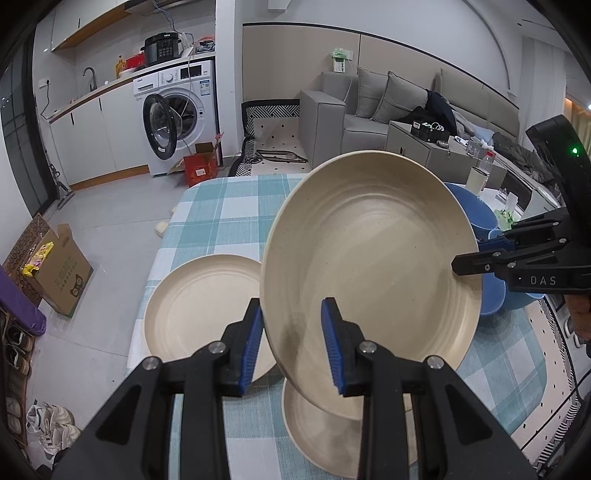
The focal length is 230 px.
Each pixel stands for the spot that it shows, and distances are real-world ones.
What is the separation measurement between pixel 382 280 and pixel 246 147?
1974 mm

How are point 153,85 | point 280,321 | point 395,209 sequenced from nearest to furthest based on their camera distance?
point 280,321, point 395,209, point 153,85

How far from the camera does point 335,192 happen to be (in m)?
0.155

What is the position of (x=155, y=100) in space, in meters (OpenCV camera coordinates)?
(-0.855, -0.896, 0.993)

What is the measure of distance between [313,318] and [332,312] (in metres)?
0.038

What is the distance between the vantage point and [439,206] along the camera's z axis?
6.52 inches

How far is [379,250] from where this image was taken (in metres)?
0.159

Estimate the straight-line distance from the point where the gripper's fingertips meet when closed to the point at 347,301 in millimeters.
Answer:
40

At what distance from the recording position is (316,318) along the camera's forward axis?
14.0 centimetres

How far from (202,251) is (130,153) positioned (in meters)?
1.819

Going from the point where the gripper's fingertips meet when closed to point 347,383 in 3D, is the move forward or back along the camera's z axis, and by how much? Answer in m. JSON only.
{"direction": "back", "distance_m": 0.067}

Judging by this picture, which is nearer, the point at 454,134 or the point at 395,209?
the point at 395,209

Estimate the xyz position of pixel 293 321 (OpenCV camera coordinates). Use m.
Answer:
(0.000, 0.046, 0.133)

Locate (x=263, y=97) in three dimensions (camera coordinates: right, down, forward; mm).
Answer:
(-280, -1345, 1736)

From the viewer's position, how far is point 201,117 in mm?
1307

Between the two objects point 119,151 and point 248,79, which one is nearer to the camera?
point 119,151

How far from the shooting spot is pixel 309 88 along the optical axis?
1.698 m

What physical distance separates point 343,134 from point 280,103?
857 millimetres

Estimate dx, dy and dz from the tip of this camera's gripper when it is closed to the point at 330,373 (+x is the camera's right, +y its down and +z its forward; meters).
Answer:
(0.022, 0.044, -0.007)

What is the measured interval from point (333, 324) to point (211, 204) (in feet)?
1.443

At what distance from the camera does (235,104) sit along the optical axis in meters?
1.325

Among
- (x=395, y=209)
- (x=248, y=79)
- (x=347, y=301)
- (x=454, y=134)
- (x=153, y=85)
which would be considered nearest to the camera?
(x=347, y=301)

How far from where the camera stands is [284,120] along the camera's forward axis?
1.902 m

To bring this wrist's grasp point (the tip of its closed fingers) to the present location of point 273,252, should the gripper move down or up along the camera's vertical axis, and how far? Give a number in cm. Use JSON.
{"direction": "up", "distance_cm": 3.1}

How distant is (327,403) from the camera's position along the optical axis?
0.108 m

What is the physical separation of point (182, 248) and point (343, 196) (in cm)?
31.7

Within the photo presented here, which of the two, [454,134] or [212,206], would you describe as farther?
[454,134]
